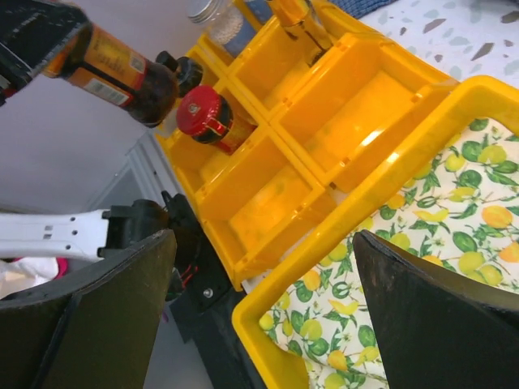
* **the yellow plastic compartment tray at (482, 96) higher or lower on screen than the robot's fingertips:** higher
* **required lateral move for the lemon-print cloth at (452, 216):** right
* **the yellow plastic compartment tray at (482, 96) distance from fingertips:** 290 mm
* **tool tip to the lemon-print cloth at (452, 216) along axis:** 107 mm
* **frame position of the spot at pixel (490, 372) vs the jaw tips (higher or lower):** lower
